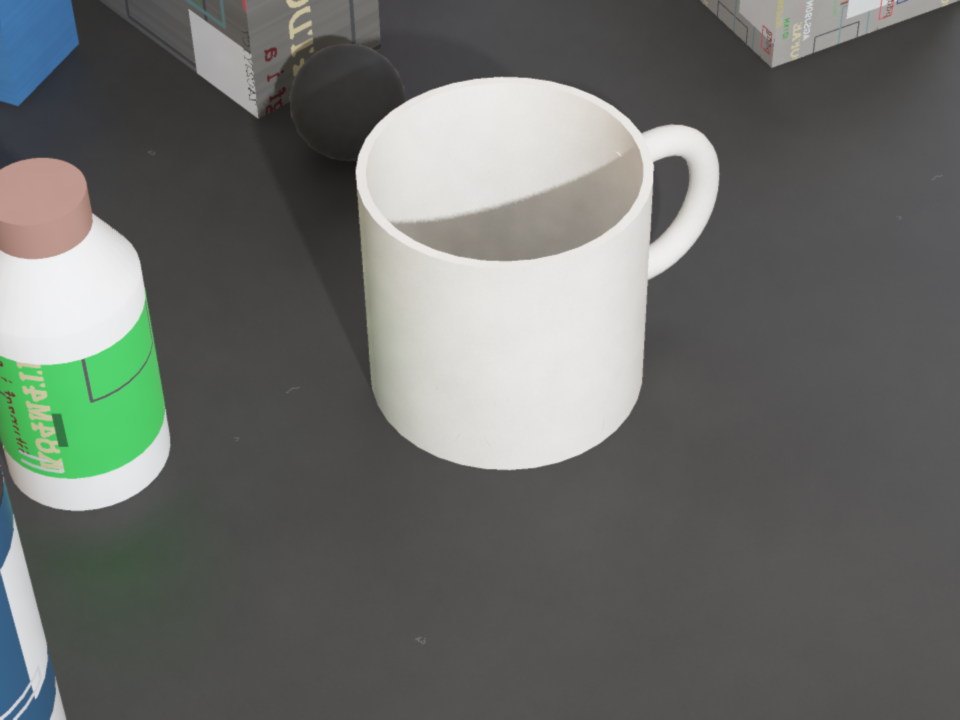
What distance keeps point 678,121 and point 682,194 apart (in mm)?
43

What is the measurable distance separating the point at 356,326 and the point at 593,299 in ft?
0.386

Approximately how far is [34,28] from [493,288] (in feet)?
0.905

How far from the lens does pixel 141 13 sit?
84.4cm

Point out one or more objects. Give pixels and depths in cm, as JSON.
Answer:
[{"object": "bottle", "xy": [73, 346], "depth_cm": 62.4}]

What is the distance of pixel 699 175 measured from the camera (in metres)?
0.701

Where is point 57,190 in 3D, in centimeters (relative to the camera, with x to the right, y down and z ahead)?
(-12.2, -4.9, 61.5)

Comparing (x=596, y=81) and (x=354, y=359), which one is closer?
(x=354, y=359)

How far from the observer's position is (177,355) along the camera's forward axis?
0.722 meters

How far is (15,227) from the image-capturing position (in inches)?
23.82

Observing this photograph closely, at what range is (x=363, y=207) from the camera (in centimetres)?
64.4

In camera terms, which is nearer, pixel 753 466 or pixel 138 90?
pixel 753 466

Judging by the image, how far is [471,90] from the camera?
0.684 metres

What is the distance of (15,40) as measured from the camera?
804 millimetres

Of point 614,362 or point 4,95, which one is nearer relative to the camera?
point 614,362

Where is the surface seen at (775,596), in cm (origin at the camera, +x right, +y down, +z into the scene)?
(8.9, 7.2, 64.5)

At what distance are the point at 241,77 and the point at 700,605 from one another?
28.9 centimetres

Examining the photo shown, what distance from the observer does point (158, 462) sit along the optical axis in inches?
26.83
